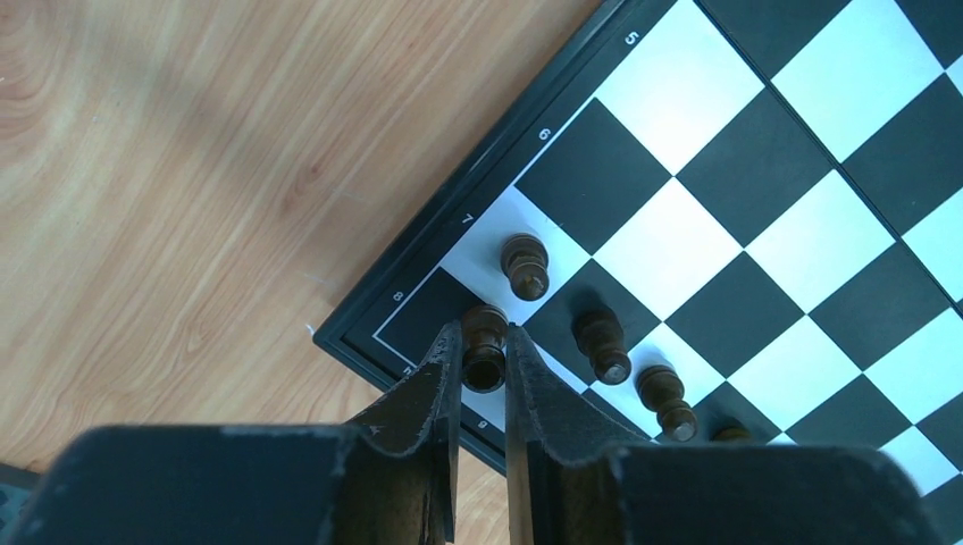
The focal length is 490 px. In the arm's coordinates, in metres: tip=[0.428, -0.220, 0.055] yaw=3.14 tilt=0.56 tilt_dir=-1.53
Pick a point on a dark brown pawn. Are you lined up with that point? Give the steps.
Dark brown pawn: at (522, 250)
Where the gripper would land: (486, 312)
Gap right in the image ≈ 0.011 m
Gap up in the image ≈ 0.024 m
Image right, in the arm's axes = (cos(yaw), sin(yaw)) = (cos(3.14), sin(3.14)) = (-1.000, 0.002)
Image up, in the arm's axes = (-sin(yaw), cos(yaw)) = (-0.002, -1.000)
Move = gap right × image right + gap up × image up = 0.011 × (-1.000, 0.002) + 0.024 × (-0.002, -1.000) = (-0.011, -0.024) m
Target = tip + move = (0.428, -0.220) + (-0.011, -0.024) = (0.417, -0.244) m
Distance to move = √((-0.011)² + (-0.024)²) = 0.026 m
Lined up (within 0.02 m)? 0.026 ≥ 0.02, so no
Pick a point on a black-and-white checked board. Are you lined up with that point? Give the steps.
Black-and-white checked board: at (727, 176)
Where the gripper would land: (486, 312)
Gap right in the image ≈ 0.074 m
Gap up in the image ≈ 0.046 m
Image right, in the arm's axes = (cos(yaw), sin(yaw)) = (cos(3.14), sin(3.14)) = (-1.000, 0.002)
Image up, in the arm's axes = (-sin(yaw), cos(yaw)) = (-0.002, -1.000)
Move = gap right × image right + gap up × image up = 0.074 × (-1.000, 0.002) + 0.046 × (-0.002, -1.000) = (-0.074, -0.046) m
Target = tip + move = (0.428, -0.220) + (-0.074, -0.046) = (0.354, -0.266) m
Distance to move = √((-0.074)² + (-0.046)²) = 0.087 m
Lined up (within 0.02 m)? 0.087 ≥ 0.02, so no
